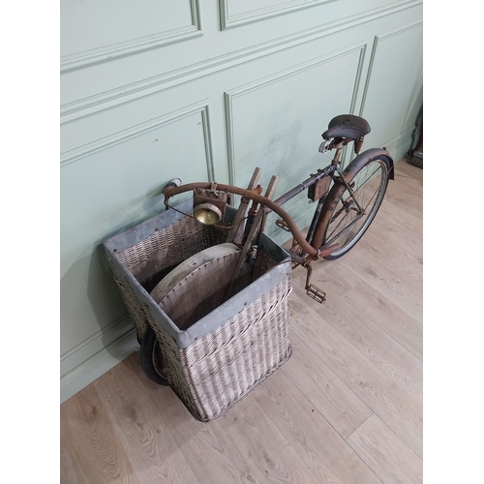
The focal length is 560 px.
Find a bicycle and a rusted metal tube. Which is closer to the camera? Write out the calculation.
Bicycle: pixel (327, 221), depth ~ 229.7 cm
Rusted metal tube: pixel (260, 201), depth ~ 176.7 cm
Comparison: 176.7 < 229.7
Closer to the camera: rusted metal tube
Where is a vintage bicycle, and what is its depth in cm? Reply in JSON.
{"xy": [238, 257], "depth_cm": 193.9}
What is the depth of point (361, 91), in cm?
250.3
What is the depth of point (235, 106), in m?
2.011
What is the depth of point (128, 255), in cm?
194.8
